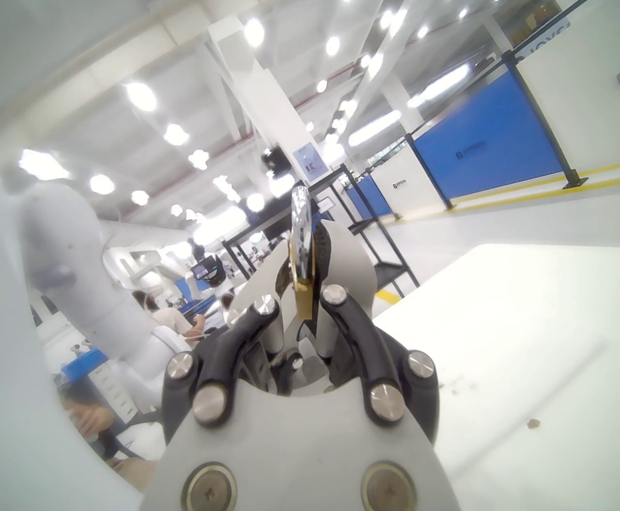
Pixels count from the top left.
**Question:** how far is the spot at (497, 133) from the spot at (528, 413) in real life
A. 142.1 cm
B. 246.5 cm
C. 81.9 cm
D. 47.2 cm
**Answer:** B.

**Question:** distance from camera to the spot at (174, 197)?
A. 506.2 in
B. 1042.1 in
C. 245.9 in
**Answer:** C.

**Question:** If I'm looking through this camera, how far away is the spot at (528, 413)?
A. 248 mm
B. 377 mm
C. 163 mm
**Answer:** A.

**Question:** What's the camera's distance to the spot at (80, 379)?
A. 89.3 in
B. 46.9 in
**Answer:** A.

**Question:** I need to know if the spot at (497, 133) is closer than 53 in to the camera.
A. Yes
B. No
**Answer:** B.

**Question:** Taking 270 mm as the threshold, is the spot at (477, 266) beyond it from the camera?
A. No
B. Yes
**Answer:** B.

